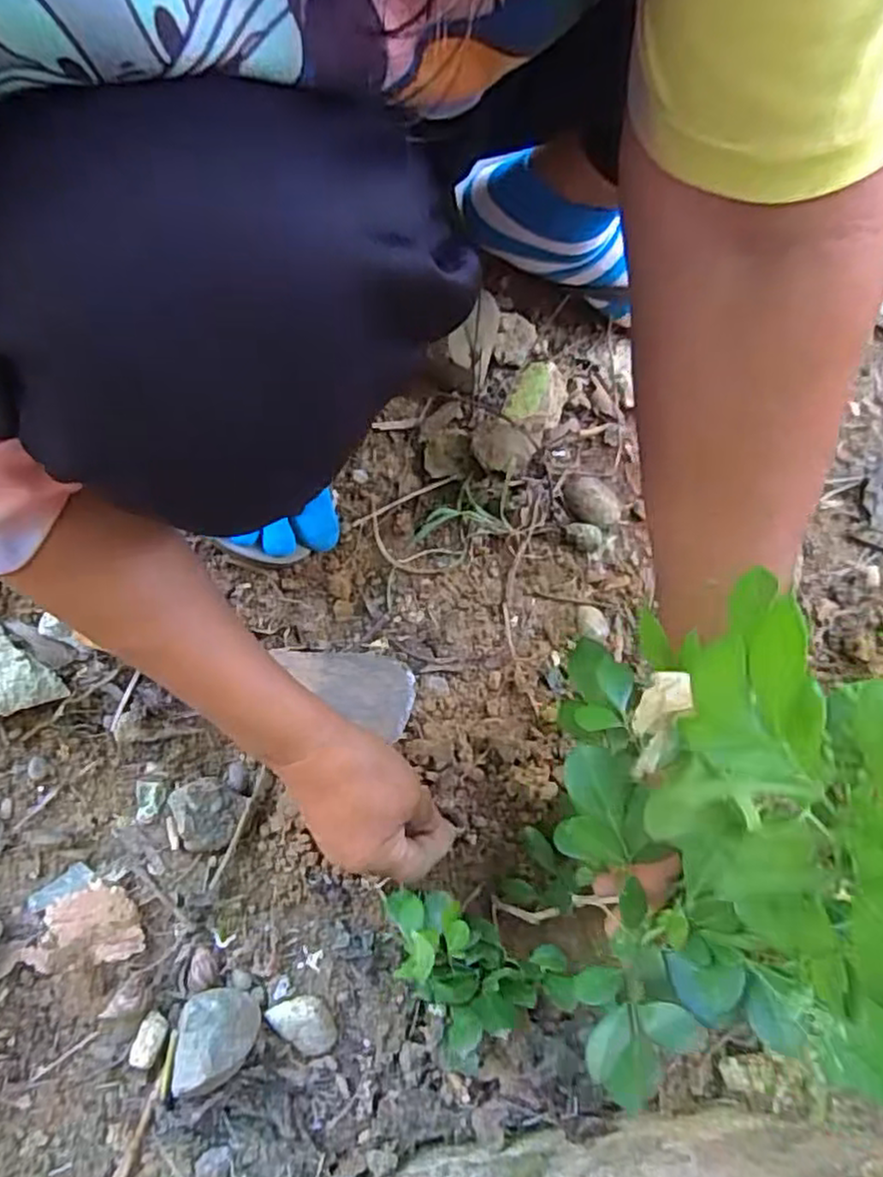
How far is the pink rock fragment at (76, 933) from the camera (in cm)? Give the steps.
Endpoints: (23, 948), (144, 948)
Actual size ~ 7.8 cm
Apparent size = 144 - 23 = 121 px
Focal length ~ 690 px
Distance = focal length * actual size / apparent size = 690 * 7.8 / 121 = 44.5 cm
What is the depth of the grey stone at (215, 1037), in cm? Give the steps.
Endpoints: (210, 989), (210, 1093)
Actual size ~ 6.2 cm
Apparent size = 1093 - 989 = 104 px
Distance = focal length * actual size / apparent size = 690 * 6.2 / 104 = 41.1 cm
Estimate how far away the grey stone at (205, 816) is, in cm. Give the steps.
Endpoints: (165, 801), (246, 801)
Actual size ~ 5.5 cm
Apparent size = 246 - 165 = 81 px
Distance = focal length * actual size / apparent size = 690 * 5.5 / 81 = 46.9 cm
